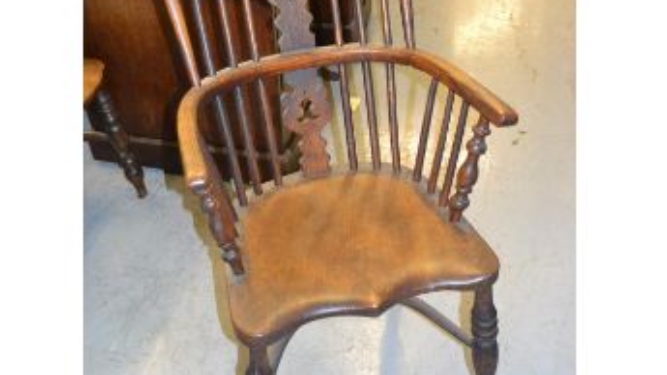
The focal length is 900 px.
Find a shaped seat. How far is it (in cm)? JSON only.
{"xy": [347, 252], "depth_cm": 161.6}
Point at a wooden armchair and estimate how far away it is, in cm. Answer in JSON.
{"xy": [285, 97], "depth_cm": 178.4}
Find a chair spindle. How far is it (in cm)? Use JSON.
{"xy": [248, 18], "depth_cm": 170.4}
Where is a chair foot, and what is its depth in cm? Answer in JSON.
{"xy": [484, 362], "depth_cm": 171.8}
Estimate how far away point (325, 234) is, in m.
1.661
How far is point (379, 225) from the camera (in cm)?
167.5
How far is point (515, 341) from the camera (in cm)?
202.1
